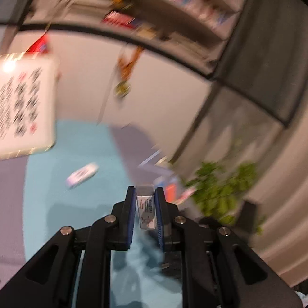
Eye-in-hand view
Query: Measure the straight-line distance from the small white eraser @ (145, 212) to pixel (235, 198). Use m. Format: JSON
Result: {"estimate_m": 0.695}
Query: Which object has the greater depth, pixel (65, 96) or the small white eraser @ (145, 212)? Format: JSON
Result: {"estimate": "pixel (65, 96)"}
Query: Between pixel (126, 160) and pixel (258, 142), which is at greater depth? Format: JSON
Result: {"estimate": "pixel (258, 142)"}
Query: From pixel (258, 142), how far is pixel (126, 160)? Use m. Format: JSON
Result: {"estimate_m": 0.618}
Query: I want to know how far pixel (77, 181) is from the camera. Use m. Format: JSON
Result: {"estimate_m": 0.265}
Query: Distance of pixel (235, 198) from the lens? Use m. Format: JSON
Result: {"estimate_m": 0.635}
